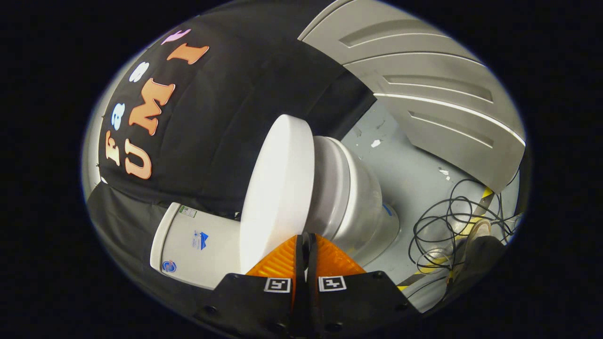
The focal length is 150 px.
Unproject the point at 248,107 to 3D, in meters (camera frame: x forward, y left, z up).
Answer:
(0.799, 0.350, 0.472)

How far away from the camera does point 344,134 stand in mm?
1091

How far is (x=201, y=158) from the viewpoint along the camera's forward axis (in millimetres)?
888

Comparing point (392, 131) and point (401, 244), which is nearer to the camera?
point (401, 244)

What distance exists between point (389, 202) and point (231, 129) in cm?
98.9

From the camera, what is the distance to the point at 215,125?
0.79m

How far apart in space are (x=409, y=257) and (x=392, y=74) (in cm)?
64.0

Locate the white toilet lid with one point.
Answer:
(278, 188)

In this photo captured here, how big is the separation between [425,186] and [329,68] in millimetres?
950

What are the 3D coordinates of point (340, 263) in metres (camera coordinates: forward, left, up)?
(0.092, -0.024, -0.072)

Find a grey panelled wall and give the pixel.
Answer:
(424,94)

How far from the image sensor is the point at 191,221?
44.0cm

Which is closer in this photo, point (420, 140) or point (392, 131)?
point (420, 140)

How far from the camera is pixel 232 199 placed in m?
1.21

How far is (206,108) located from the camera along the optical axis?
0.70 metres

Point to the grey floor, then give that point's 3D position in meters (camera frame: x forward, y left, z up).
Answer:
(405, 165), at (0.600, -0.453, 0.054)

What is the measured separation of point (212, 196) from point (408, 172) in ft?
4.47

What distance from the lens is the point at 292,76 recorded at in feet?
2.46

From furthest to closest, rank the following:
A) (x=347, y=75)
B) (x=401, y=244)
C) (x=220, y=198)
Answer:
(x=220, y=198), (x=347, y=75), (x=401, y=244)

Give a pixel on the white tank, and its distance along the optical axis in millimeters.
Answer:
(198,240), 393 millimeters

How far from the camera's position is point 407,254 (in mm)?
413
